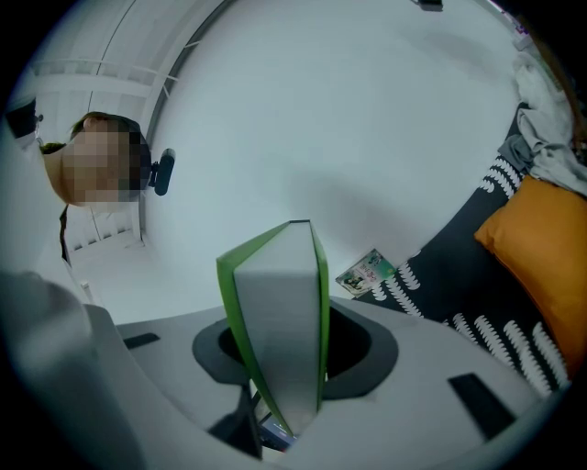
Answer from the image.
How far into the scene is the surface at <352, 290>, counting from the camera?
0.540 m

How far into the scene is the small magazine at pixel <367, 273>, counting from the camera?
0.493 m

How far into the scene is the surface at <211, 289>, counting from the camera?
0.958 m

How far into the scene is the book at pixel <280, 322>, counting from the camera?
0.066 m

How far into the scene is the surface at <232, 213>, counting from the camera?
0.680 m

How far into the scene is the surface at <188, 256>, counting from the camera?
0.951 m

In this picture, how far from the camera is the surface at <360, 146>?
0.405 m

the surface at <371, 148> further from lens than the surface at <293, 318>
Yep

